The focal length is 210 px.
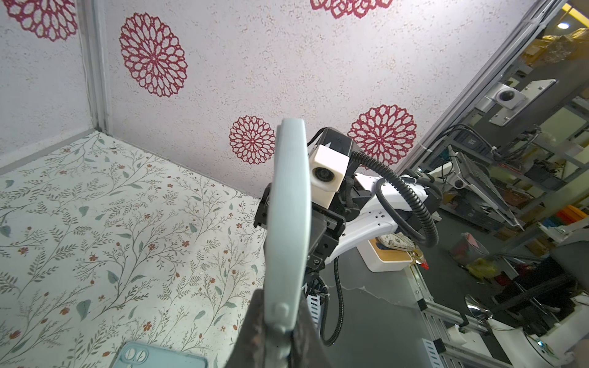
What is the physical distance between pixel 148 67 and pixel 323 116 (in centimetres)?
56.6

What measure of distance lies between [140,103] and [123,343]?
2.157 ft

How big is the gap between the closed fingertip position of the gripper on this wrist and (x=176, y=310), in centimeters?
43.6

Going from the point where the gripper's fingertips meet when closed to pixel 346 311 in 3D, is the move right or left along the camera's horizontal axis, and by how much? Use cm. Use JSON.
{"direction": "right", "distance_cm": 19.4}

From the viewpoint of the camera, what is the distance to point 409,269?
0.81 metres

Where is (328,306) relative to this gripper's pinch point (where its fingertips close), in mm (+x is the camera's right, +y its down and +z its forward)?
(139, 261, 457)

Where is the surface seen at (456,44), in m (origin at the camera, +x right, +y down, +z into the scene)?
(0.451, -0.322, 0.516)

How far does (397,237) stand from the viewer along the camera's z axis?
773 millimetres

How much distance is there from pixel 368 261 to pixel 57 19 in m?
1.12

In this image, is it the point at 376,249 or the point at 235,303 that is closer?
the point at 235,303

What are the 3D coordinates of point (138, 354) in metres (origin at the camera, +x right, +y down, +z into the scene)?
(-0.238, 0.280, 0.357)

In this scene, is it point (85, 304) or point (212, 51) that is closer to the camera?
point (85, 304)

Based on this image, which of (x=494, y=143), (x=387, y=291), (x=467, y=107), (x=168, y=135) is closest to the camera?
(x=494, y=143)

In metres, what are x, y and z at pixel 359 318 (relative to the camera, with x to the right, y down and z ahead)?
(0.232, 0.354, 0.574)

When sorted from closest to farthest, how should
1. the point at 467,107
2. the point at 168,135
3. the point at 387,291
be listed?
the point at 467,107 → the point at 387,291 → the point at 168,135

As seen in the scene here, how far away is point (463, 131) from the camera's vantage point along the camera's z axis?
0.60 meters

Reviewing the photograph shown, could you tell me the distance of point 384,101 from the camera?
60.5 centimetres

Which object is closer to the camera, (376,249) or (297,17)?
(297,17)

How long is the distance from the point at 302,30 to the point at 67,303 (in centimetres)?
75.0

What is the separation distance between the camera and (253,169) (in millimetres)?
789

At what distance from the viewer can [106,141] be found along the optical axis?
0.69 meters

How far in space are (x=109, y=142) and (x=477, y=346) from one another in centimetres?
136.6

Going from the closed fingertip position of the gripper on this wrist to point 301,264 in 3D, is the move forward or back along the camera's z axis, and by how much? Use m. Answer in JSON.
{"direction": "back", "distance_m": 0.033}

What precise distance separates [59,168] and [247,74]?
568 millimetres

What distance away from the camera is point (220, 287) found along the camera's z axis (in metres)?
0.49

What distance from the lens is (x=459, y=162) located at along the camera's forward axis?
693 mm

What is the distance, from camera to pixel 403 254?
761mm
